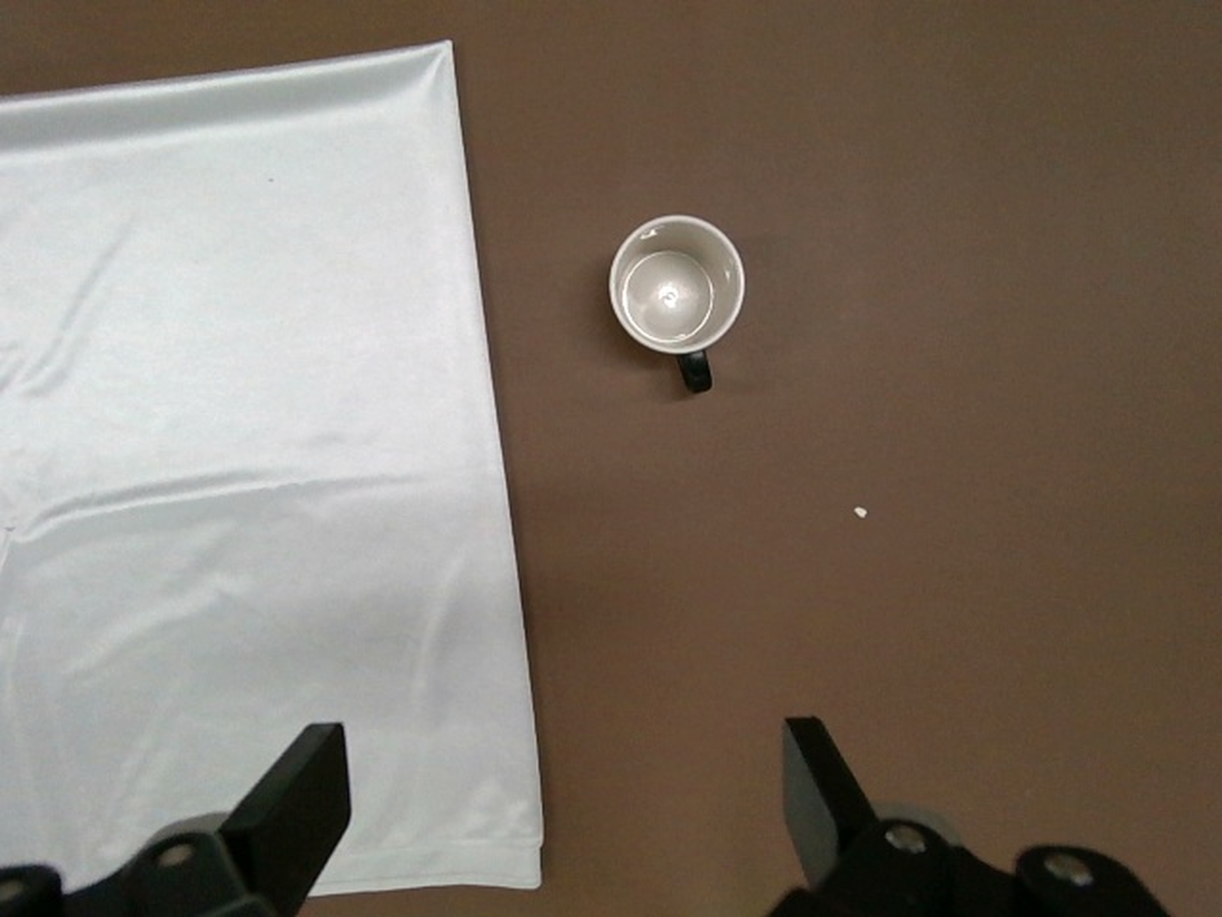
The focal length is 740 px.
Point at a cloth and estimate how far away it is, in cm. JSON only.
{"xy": [256, 545], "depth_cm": 62.6}
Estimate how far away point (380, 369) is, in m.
0.607
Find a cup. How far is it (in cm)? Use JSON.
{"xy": [676, 272], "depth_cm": 59.5}
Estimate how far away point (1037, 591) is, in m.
0.623
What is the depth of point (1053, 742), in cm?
63.9
